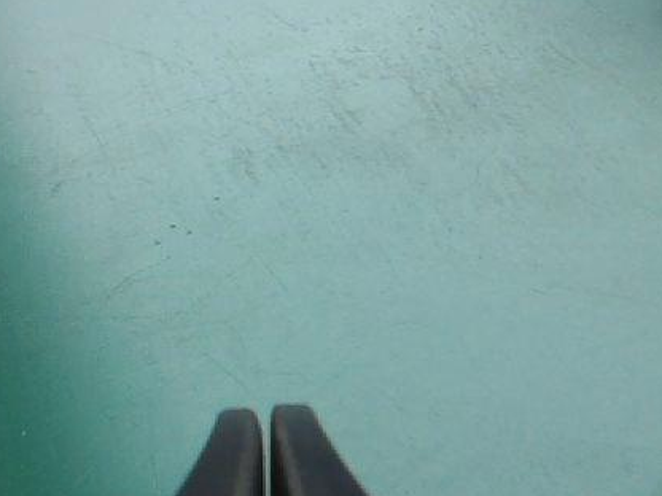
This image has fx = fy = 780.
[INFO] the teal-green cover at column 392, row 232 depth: 39.9 centimetres.
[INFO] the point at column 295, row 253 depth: 38.9 centimetres.
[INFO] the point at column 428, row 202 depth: 41.5 centimetres.
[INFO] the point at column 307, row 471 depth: 9.4 centimetres.
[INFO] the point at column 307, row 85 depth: 50.4 centimetres.
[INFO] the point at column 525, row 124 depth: 46.5 centimetres.
